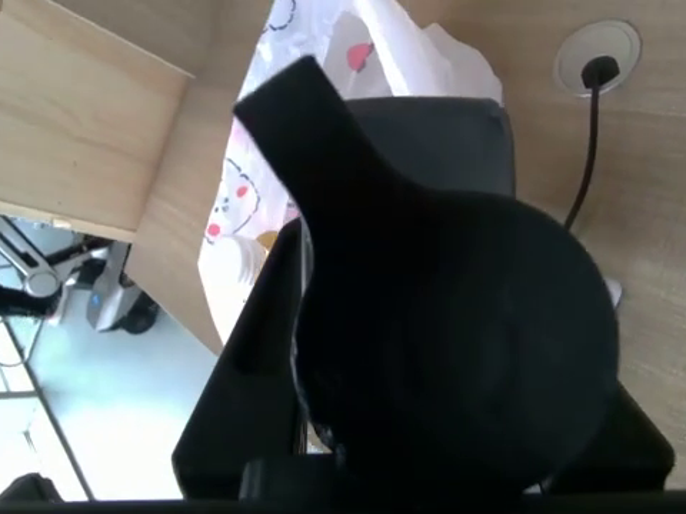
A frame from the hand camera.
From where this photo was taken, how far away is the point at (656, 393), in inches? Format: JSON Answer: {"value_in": 10.4}
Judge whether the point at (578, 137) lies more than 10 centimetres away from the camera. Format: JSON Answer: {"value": true}
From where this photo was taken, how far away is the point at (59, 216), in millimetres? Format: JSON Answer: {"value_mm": 648}
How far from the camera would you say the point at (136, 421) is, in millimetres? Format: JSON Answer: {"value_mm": 1806}
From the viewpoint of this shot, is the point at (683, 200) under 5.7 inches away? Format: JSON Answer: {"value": false}
